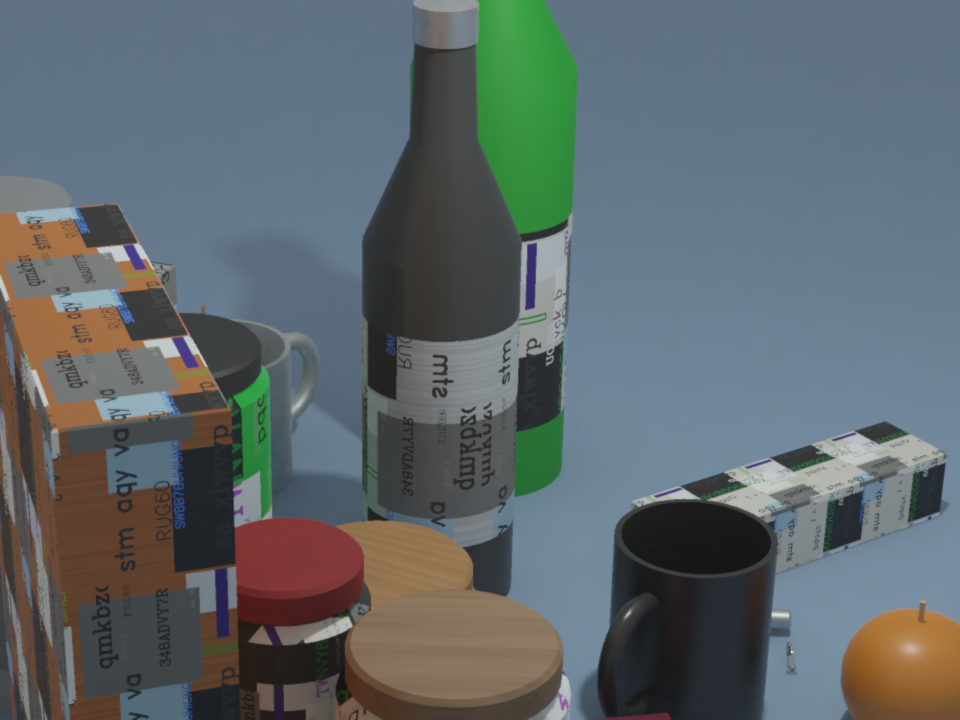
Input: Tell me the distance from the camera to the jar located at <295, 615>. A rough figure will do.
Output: About 0.79 meters.
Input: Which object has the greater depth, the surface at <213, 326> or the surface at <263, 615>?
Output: The surface at <213, 326>.
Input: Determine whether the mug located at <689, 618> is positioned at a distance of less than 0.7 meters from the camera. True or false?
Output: False.
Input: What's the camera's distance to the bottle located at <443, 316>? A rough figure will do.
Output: About 1.00 meters.
